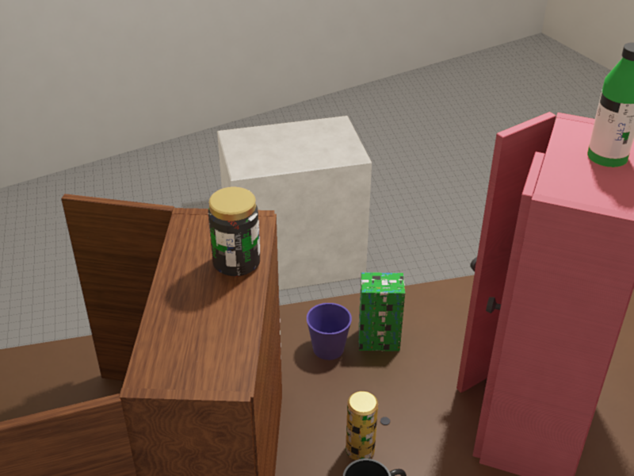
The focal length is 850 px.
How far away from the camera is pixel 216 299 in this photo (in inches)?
47.61

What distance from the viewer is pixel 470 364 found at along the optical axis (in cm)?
160.6

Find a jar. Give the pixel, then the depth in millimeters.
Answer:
(234, 231), 1189 millimeters

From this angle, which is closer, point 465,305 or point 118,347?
point 118,347

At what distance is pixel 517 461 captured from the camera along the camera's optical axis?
4.862ft

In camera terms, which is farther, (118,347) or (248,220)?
(118,347)

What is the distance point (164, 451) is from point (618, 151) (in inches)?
29.76

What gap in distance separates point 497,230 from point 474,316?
0.611 feet

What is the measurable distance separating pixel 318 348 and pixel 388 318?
0.153 metres

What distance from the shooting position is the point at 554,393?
135.5cm

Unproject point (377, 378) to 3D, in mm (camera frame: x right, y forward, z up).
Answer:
(120, 1678, -279)

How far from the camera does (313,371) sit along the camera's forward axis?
169.2cm

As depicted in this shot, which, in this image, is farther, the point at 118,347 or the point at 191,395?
the point at 118,347

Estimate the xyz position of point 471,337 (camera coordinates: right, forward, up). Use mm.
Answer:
(284, 1555, -183)

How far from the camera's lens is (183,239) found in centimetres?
131.7

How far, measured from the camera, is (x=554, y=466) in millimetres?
1456

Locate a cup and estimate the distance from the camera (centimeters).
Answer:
[328,324], 174.5 centimeters

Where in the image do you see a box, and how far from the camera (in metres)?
[381,311], 1.668 metres

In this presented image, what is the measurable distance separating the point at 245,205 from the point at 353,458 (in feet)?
1.890

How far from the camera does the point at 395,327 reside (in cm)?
169.4

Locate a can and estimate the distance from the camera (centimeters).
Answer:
(361, 425), 145.7 centimeters
